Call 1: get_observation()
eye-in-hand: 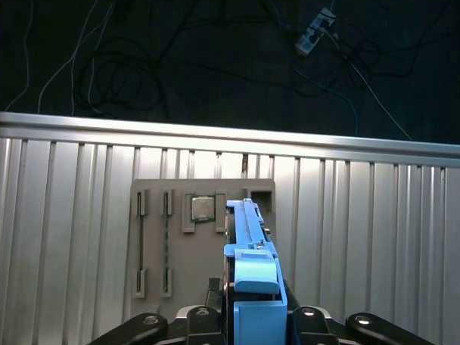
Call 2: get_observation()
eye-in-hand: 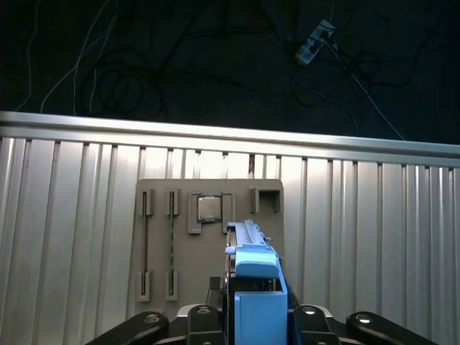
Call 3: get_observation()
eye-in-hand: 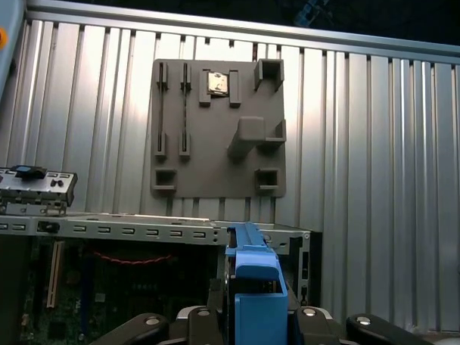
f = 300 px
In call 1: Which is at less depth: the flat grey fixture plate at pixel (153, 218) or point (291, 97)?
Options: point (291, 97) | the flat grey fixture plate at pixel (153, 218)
the flat grey fixture plate at pixel (153, 218)
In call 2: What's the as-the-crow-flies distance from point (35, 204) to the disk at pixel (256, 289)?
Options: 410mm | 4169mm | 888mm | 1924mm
410mm
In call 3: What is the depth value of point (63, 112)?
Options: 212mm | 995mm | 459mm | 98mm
459mm
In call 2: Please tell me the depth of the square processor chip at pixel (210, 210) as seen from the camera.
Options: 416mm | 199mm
416mm
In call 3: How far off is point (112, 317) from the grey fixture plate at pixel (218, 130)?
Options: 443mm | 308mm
308mm
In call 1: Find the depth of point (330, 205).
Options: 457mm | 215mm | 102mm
457mm
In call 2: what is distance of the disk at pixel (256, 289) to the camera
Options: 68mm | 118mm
118mm
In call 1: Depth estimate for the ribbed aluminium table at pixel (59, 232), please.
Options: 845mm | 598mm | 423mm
423mm
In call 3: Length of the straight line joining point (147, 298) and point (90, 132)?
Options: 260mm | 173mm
260mm
